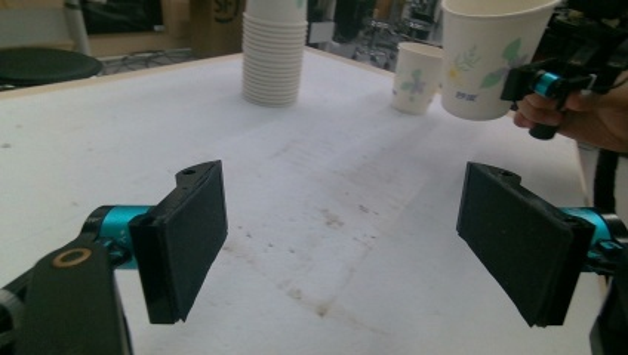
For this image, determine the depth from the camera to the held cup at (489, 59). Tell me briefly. About 21.6 cm from the camera.
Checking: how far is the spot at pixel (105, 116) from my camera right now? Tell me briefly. 31.1 cm from the camera.
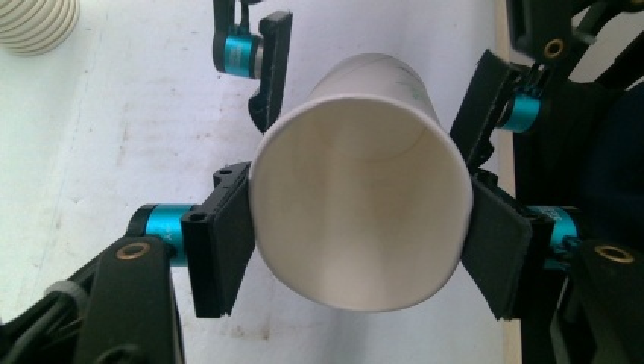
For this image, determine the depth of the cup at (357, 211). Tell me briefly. About 12.8 cm from the camera.
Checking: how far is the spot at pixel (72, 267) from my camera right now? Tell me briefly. 21.9 cm from the camera.
